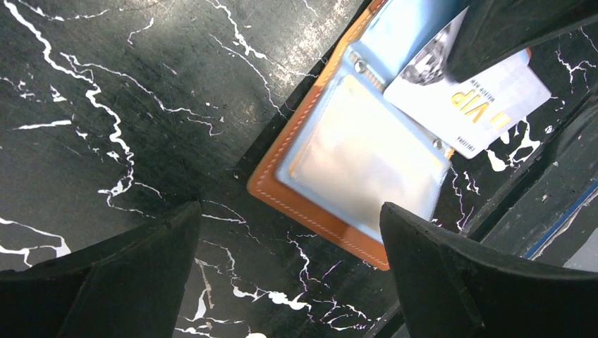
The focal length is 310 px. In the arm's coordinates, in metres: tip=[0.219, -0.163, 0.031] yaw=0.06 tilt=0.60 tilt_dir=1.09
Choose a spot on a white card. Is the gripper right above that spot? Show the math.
White card: at (470, 110)
Where the gripper would land: (288, 208)
Offset right in the picture ≈ 0.108 m
Offset up in the picture ≈ 0.042 m
Picture right, in the arm's axes = (cos(yaw), sin(yaw)) = (cos(0.06), sin(0.06)) = (0.998, 0.060)
Picture up, in the arm's axes = (-sin(yaw), cos(yaw)) = (-0.060, 0.998)
Move = offset right × picture right + offset up × picture up = 0.108 × (0.998, 0.060) + 0.042 × (-0.060, 0.998) = (0.105, 0.048) m
New position = tip + move = (0.219, -0.163) + (0.105, 0.048) = (0.324, -0.115) m
Length of the move = √(0.105² + 0.048²) = 0.115 m
Lined up (within 0.02 m)? 0.115 ≥ 0.02, so no
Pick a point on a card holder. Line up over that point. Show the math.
Card holder: at (352, 158)
Where the gripper would land: (288, 208)
Offset right in the picture ≈ 0.031 m
Offset up in the picture ≈ 0.023 m
Picture right, in the arm's axes = (cos(yaw), sin(yaw)) = (cos(0.06), sin(0.06)) = (0.998, 0.060)
Picture up, in the arm's axes = (-sin(yaw), cos(yaw)) = (-0.060, 0.998)
Move = offset right × picture right + offset up × picture up = 0.031 × (0.998, 0.060) + 0.023 × (-0.060, 0.998) = (0.030, 0.025) m
New position = tip + move = (0.219, -0.163) + (0.030, 0.025) = (0.249, -0.138) m
Length of the move = √(0.030² + 0.025²) = 0.039 m
Lined up to begin with (within 0.02 m)? 0.039 ≥ 0.02, so no
